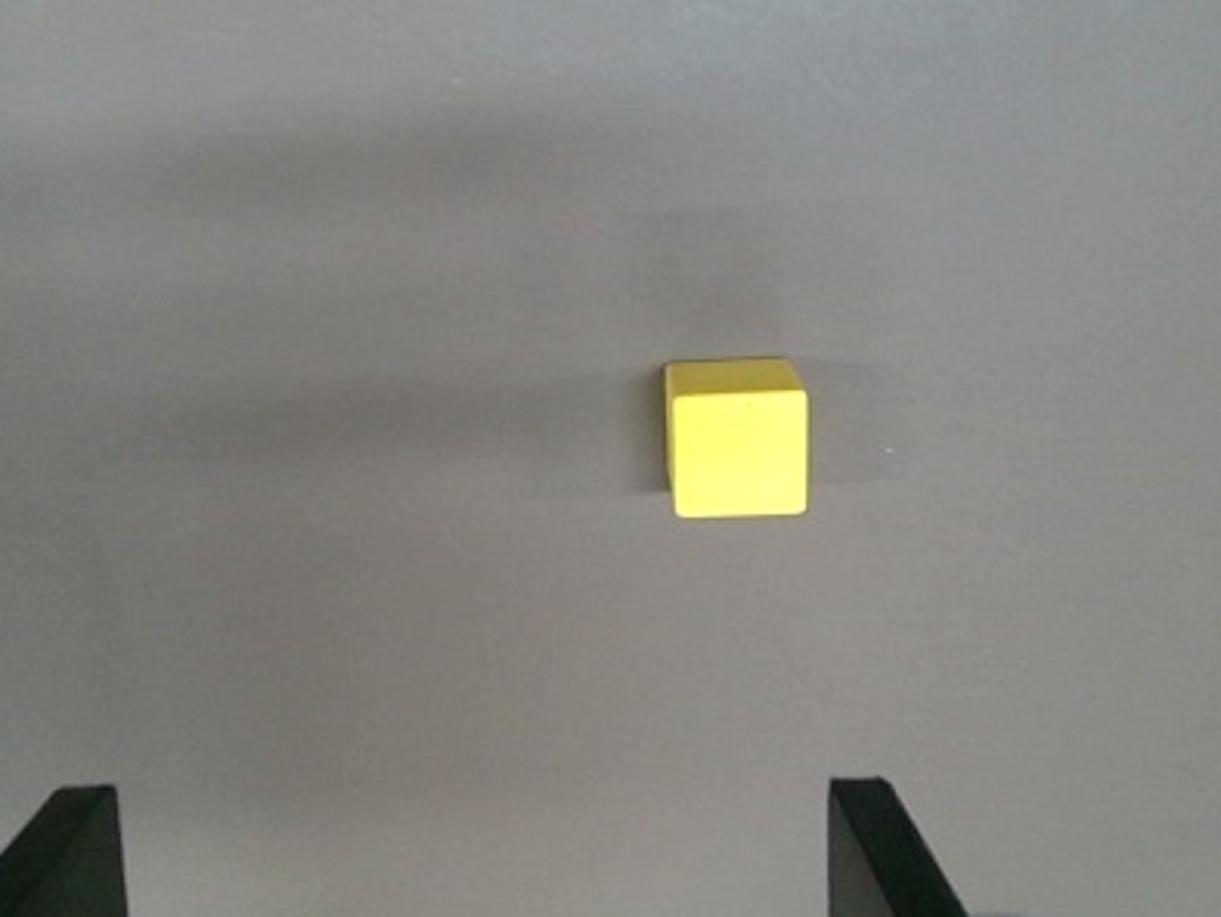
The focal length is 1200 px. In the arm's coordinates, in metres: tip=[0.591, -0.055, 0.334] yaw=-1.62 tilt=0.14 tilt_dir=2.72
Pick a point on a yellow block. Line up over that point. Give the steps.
Yellow block: at (736, 441)
Going straight down, the gripper lands at: (563, 314)
Gap right in the picture ≈ 0.066 m
Gap up in the picture ≈ -0.040 m
Picture right, in the arm's axes = (cos(yaw), sin(yaw)) = (cos(-1.62), sin(-1.62)) = (-0.049, -0.999)
Picture up, in the arm's axes = (-sin(yaw), cos(yaw)) = (0.999, -0.049)
Move = gap right * picture right + gap up * picture up = 0.066 * (-0.049, -0.999) + (-0.040) * (0.999, -0.049) = (-0.043, -0.064) m
Target = tip + move = (0.591, -0.055) + (-0.043, -0.064) = (0.548, -0.119) m
Length of the move = sqrt((-0.043)^2 + (-0.064)^2) = 0.077 m
Lined up before moving (within 0.02 m)? 0.077 >= 0.02, so no
